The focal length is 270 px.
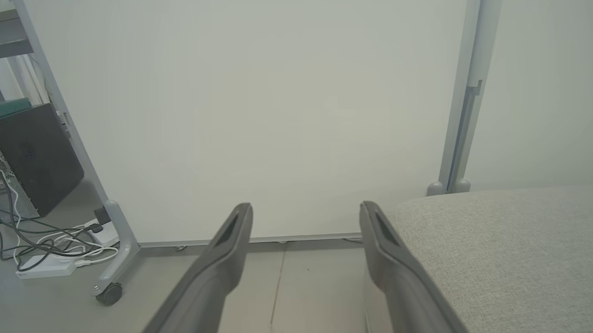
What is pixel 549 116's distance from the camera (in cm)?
64.0

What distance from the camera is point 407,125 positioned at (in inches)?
26.41

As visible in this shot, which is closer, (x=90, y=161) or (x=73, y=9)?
(x=73, y=9)

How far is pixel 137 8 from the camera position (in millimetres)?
584

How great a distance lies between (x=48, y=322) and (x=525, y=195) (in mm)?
1166

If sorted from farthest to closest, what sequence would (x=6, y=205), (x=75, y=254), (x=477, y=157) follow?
1. (x=6, y=205)
2. (x=75, y=254)
3. (x=477, y=157)

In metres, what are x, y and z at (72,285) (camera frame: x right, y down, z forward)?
(-0.720, 0.382, 0.812)

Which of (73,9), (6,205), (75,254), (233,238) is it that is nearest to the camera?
(233,238)

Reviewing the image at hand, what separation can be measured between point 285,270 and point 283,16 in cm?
67.4

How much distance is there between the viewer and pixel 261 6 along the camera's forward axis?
57.6 cm

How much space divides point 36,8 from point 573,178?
1.41 m

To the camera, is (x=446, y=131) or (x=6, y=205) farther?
(x=6, y=205)

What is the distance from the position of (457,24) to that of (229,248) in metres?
0.70

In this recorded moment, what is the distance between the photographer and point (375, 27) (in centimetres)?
58.3

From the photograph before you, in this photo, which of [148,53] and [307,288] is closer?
[148,53]

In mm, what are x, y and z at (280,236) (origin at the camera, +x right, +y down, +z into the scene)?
(-49, 225, 826)

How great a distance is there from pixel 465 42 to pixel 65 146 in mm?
1997

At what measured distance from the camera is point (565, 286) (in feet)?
0.79

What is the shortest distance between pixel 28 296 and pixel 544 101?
156.3 cm

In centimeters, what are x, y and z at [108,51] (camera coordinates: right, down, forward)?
(-43.0, -26.2, 62.4)

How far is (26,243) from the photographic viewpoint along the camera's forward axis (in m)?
1.04

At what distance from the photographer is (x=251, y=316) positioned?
655 millimetres

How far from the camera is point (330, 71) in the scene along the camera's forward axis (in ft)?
2.05
